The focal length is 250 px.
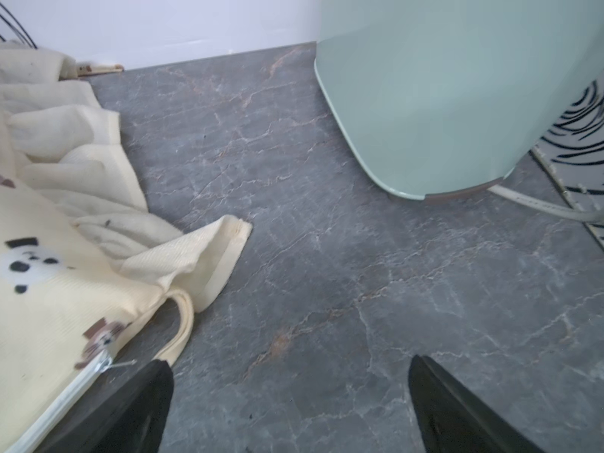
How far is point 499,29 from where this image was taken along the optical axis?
119 millimetres

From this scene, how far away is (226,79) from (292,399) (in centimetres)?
35.2

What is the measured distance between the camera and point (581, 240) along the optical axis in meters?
0.215

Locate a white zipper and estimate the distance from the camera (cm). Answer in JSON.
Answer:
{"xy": [64, 400], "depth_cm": 12.4}

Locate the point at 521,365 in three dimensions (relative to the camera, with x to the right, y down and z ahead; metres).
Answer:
(0.143, 0.085, 0.173)

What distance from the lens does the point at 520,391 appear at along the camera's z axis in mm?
166

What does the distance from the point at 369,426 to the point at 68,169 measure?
316mm

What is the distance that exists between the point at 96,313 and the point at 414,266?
0.703ft

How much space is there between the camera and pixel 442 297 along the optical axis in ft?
0.636

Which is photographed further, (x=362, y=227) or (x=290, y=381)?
(x=362, y=227)

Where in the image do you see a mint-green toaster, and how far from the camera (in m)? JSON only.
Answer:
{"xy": [445, 97], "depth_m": 0.147}

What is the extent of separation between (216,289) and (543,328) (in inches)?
9.25

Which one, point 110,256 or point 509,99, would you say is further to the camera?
point 110,256

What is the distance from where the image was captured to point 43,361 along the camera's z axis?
0.398 feet

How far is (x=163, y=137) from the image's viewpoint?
288 millimetres

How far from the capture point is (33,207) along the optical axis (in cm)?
15.3

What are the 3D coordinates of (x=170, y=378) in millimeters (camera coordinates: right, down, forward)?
(-50, 53, 93)

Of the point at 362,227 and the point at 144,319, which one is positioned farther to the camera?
the point at 362,227

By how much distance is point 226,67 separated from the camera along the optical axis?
1.157ft
